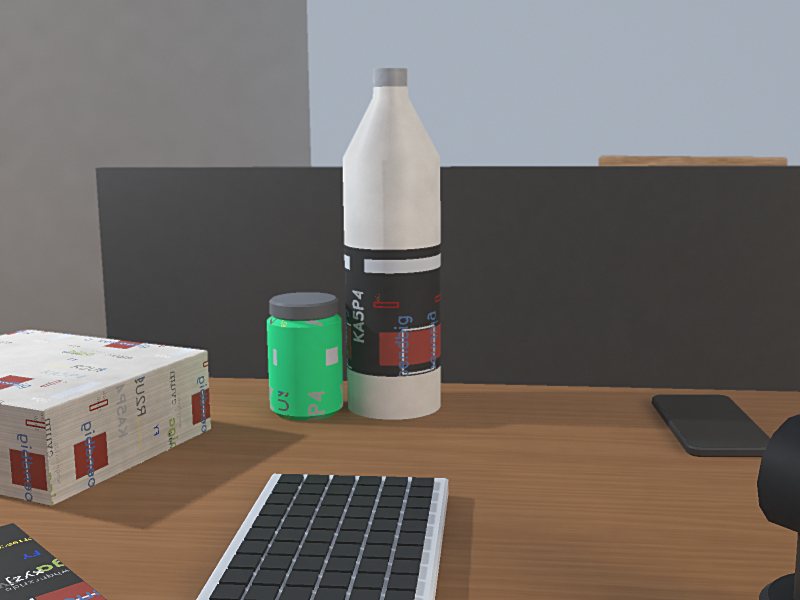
straight-line distance the box at (91, 409) to the bottle at (392, 258) = 28.5 centimeters
far object the box at (91, 409) vs the jar at (305, 356) = the jar
depth gap pixel (233, 207) vs the phone at (711, 425) = 50.2 centimeters
